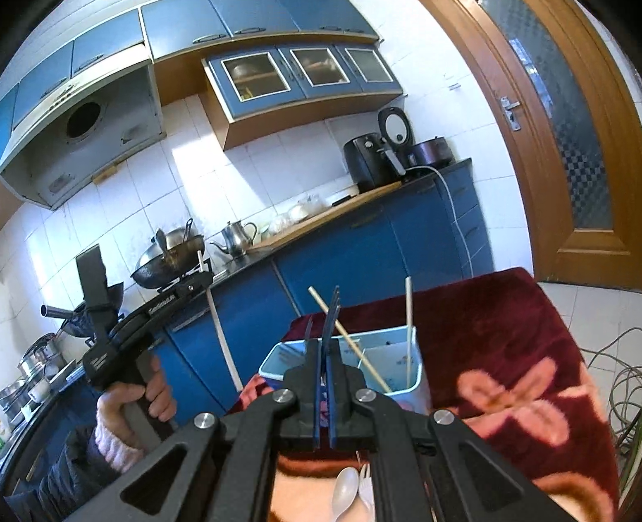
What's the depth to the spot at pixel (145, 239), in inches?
38.5 in
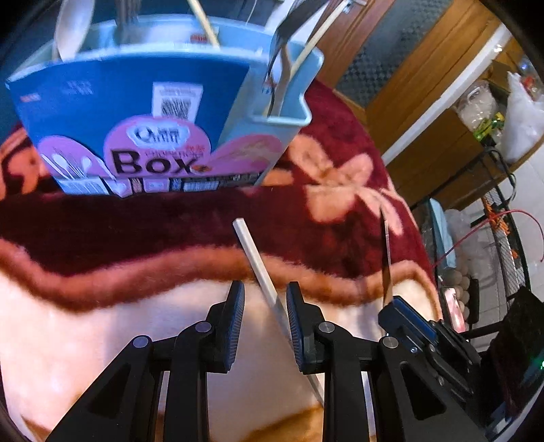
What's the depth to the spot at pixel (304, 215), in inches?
6.8 in
